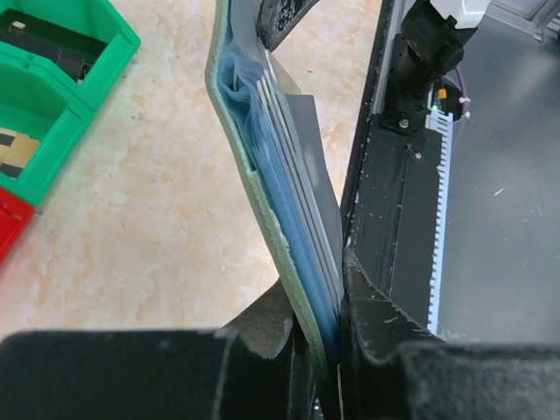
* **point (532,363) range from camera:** 3.0 cm.
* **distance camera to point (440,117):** 61.6 cm.
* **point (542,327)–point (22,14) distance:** 75.2 cm.
